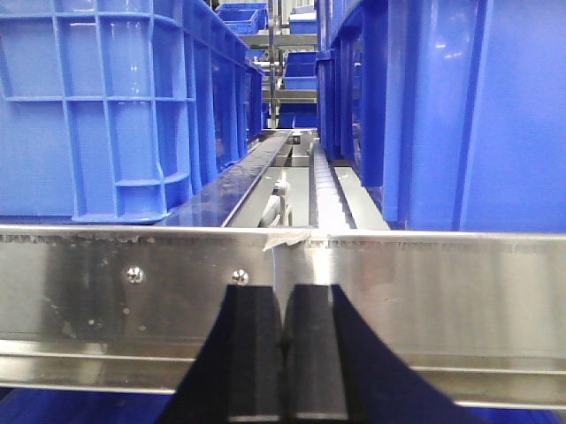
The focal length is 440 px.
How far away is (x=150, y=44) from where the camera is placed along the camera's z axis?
276 millimetres

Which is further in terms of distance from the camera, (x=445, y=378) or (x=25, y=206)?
(x=25, y=206)

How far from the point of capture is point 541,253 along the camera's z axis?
0.211 meters

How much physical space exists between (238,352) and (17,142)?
0.269 m

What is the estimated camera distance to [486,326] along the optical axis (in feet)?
0.736

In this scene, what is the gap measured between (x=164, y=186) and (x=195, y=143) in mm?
70

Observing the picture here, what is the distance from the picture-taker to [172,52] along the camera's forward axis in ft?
1.006

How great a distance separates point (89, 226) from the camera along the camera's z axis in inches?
9.08

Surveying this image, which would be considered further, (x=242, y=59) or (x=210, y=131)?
(x=242, y=59)

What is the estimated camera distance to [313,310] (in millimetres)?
101

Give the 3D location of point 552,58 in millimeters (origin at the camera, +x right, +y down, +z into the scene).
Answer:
(132, -69, 218)

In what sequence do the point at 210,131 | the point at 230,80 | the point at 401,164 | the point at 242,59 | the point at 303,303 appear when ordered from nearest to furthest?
the point at 303,303, the point at 401,164, the point at 210,131, the point at 230,80, the point at 242,59

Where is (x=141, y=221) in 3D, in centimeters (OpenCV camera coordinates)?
(-9.1, 1.5, 29.0)

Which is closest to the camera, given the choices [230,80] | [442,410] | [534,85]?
[442,410]

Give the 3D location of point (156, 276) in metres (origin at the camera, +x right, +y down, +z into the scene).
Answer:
(-0.066, 0.041, 0.232)

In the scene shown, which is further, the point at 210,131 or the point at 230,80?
the point at 230,80

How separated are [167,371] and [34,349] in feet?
0.243

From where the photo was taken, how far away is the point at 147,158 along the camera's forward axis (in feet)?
0.951

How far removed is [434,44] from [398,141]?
2.54 inches

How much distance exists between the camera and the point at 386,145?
0.925 feet

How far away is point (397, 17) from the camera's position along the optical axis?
0.252 m

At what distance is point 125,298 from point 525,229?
218mm

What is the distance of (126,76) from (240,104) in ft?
1.112
